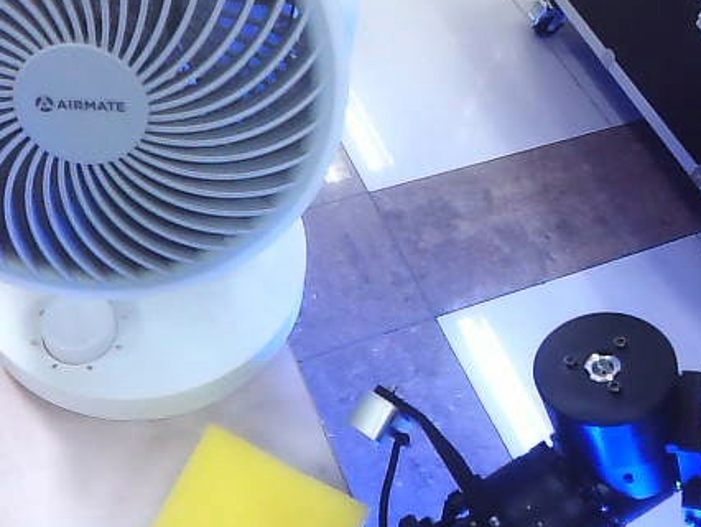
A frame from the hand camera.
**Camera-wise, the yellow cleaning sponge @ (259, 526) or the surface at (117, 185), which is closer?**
the surface at (117, 185)

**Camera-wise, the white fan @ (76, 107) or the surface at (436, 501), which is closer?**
the white fan @ (76, 107)

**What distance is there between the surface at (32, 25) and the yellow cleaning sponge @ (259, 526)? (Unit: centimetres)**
around 27.0 centimetres

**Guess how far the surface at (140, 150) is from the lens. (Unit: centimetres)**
around 27.6 centimetres

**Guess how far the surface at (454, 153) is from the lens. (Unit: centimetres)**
around 162.1 centimetres

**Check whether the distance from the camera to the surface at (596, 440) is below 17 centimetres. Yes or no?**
no

